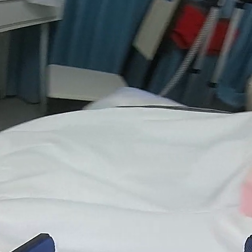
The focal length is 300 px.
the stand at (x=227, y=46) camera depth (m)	1.38
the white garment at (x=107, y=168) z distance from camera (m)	0.45
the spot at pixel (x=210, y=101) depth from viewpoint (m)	1.55
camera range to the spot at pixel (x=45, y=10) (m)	1.53
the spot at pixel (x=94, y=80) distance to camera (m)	1.50
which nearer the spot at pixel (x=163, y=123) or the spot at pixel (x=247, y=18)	spot at pixel (x=163, y=123)
